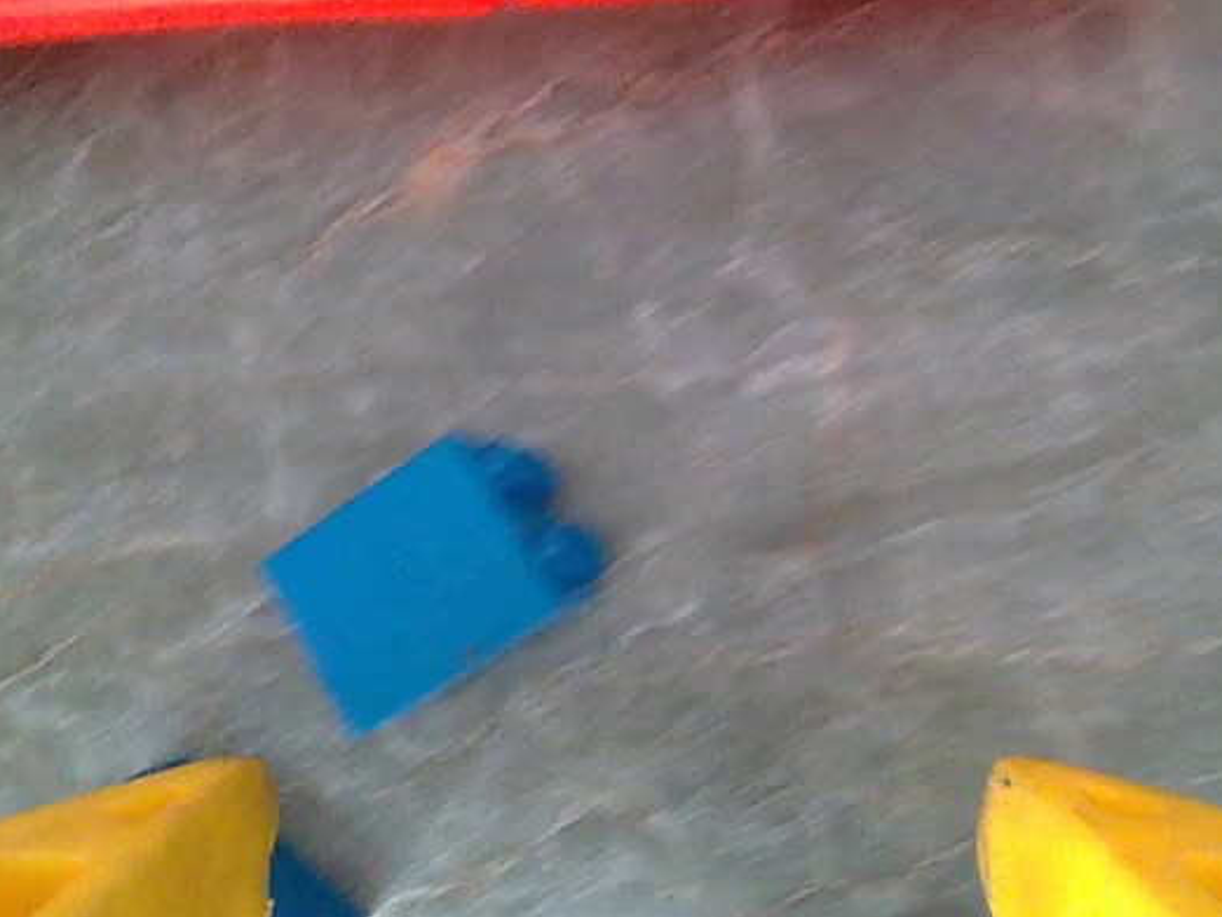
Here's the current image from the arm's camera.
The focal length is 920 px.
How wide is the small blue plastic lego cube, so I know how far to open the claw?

32 millimeters.

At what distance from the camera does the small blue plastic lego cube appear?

139 millimeters.

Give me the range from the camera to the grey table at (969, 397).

158 millimeters.

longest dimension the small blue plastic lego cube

50 millimeters.

